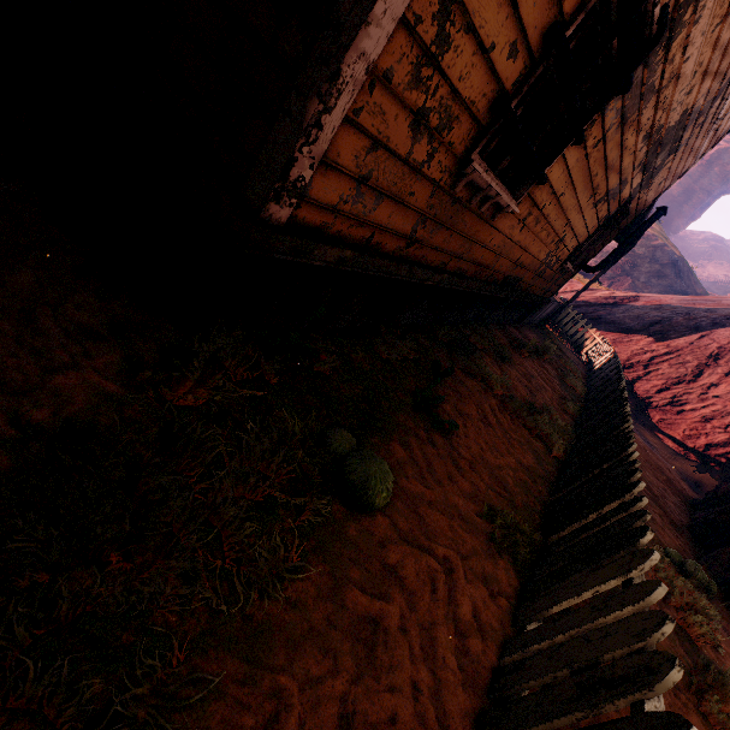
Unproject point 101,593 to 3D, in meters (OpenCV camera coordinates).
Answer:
(-0.95, 0.82, 1.39)

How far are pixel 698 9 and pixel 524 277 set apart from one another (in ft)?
12.3

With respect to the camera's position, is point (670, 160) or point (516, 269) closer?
point (516, 269)

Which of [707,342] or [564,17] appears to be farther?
[707,342]

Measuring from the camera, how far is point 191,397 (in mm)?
2051

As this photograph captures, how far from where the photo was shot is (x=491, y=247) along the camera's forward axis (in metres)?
4.37

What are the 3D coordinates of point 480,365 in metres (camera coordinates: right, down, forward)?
(1.67, 0.00, 5.51)

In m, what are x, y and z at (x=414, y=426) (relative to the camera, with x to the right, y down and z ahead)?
(0.45, 0.56, 3.47)

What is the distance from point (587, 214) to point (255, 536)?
6562 millimetres

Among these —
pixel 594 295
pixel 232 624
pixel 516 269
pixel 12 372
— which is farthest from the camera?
pixel 594 295

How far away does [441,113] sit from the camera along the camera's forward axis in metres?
2.19

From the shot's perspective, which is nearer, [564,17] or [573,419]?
[564,17]

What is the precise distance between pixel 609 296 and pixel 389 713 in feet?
78.9

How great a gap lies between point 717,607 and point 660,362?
1151cm

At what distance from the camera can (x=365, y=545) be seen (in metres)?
2.23

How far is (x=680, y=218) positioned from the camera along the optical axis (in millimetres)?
63143

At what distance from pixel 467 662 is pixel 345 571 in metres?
0.87

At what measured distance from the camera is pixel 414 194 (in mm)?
2630

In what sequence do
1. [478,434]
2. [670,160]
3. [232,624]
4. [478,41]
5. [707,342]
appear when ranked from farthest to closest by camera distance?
[707,342], [670,160], [478,434], [478,41], [232,624]

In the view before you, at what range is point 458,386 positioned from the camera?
187 inches

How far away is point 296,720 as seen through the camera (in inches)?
57.2

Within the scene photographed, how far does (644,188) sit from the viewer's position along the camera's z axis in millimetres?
7101

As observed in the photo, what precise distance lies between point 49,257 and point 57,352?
76cm
